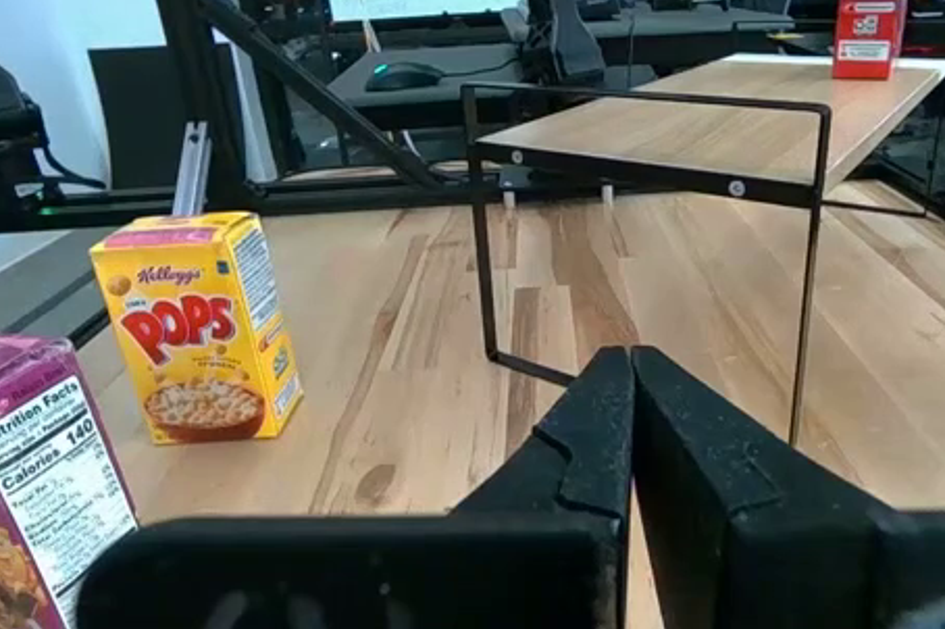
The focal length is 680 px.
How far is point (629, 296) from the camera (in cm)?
52.5
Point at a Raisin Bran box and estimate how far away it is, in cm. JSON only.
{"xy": [9, 492], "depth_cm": 23.0}
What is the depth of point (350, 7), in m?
3.443
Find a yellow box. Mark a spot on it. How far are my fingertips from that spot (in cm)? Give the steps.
Where the fingertips would meet: pixel (636, 373), depth ≈ 10.9 cm
Yellow box: pixel (186, 278), depth ≈ 34.2 cm
Ahead = object depth - fingertip depth = 34.2 - 10.9 = 23.3 cm
Right of the fingertips ≈ -20.6 cm
Down from the fingertips ≈ -0.8 cm
Straight-line distance = √(ahead² + right² + down²) = √(23.3² + (-20.6)² + (-0.8)²) = 31.1 cm
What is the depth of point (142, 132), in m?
3.190
